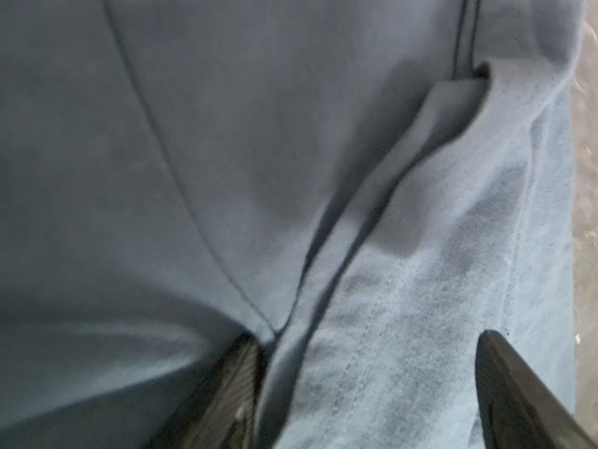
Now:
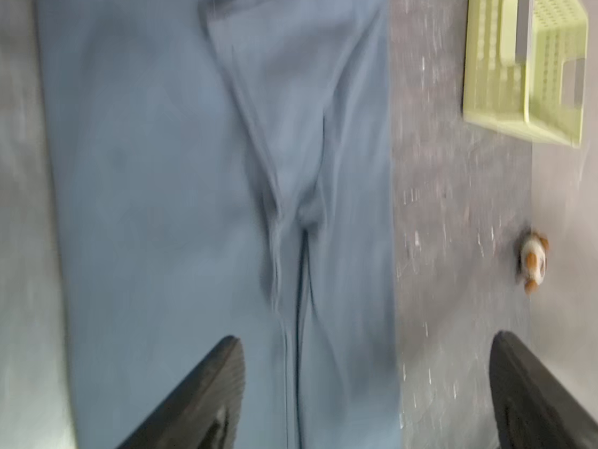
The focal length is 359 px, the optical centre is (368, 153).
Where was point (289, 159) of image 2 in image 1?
hidden
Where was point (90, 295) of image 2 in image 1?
out of view
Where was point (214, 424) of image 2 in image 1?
on the gripper
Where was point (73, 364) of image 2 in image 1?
out of view
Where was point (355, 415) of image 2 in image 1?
out of view
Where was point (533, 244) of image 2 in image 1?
out of view
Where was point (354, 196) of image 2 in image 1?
hidden
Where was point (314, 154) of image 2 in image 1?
hidden
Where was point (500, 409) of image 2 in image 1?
on the gripper
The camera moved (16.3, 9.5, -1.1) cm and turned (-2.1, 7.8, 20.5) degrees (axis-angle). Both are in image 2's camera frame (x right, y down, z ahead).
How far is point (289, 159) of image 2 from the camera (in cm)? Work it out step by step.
Same point in image 1: hidden, so can't triangulate
Estimated depth: about 25.8 cm
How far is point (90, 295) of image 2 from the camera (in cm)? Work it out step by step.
Same point in image 1: out of view, so can't triangulate
Estimated depth: about 17.4 cm
